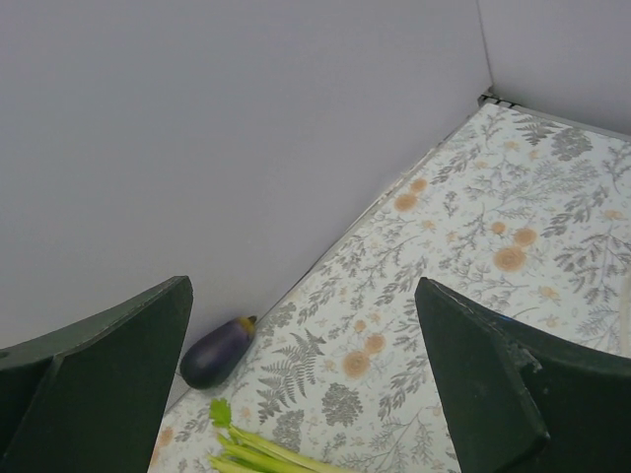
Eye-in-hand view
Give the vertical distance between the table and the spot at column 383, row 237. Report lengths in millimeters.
Roughly 0 mm.
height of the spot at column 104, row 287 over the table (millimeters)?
Roughly 247 mm.
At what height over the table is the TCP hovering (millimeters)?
Roughly 408 mm.
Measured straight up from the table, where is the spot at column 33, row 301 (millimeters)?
Roughly 300 mm.
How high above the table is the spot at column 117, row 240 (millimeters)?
Roughly 282 mm.
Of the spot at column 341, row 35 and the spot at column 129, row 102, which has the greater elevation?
The spot at column 129, row 102.
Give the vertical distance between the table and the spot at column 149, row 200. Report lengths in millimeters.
Roughly 291 mm.
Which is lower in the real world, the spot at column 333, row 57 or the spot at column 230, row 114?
The spot at column 333, row 57.
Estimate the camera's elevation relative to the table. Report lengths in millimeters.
Roughly 523 mm.
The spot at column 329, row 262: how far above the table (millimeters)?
Roughly 0 mm.
